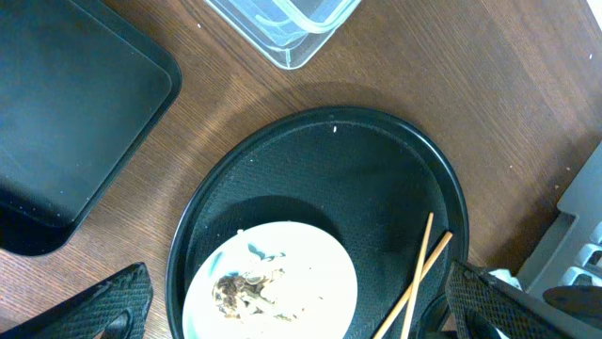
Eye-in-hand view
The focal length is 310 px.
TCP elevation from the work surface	0.23 metres
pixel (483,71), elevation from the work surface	0.00 metres
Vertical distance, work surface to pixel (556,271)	0.05 metres
